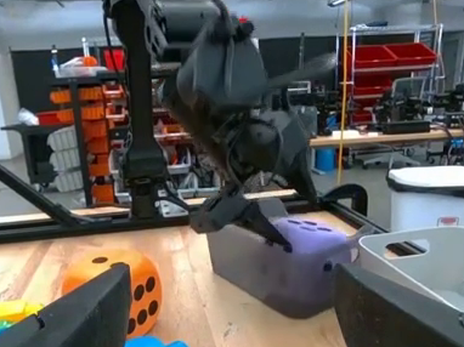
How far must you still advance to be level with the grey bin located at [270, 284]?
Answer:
about 30.0 centimeters
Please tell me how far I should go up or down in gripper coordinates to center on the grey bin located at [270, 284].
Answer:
down by 18.0 centimeters
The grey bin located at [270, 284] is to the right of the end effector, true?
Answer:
yes
